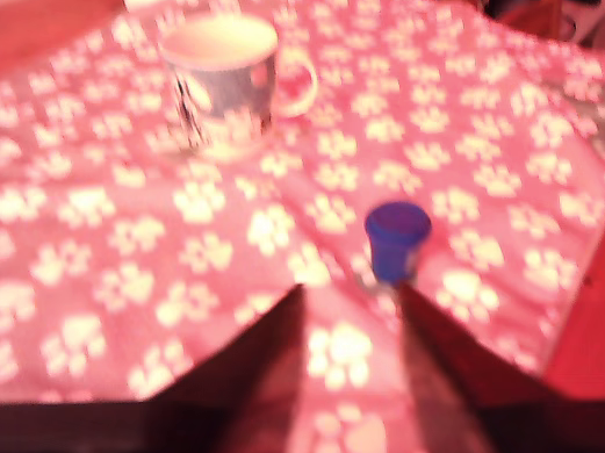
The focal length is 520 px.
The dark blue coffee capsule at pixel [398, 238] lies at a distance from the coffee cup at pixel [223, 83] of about 16.2 centimetres.
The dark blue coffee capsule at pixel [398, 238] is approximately 3.1 centimetres in width.
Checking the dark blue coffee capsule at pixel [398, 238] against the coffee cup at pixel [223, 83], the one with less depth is the dark blue coffee capsule.
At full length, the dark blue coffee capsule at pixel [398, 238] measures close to 4.3 centimetres.
